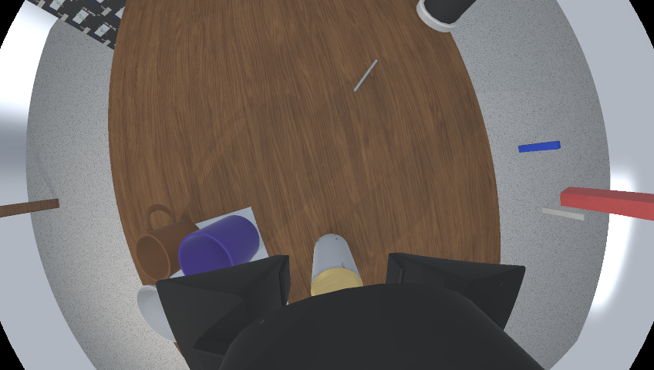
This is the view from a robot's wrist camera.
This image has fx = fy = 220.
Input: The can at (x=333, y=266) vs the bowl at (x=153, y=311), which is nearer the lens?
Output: The can
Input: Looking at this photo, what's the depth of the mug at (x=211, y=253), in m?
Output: 0.292 metres
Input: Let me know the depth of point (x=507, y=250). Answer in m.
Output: 1.237 metres
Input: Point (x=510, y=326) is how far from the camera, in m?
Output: 1.292 metres
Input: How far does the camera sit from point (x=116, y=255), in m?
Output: 1.148 metres
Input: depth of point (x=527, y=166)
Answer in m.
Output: 1.210 metres
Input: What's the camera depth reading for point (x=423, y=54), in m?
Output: 0.321 metres
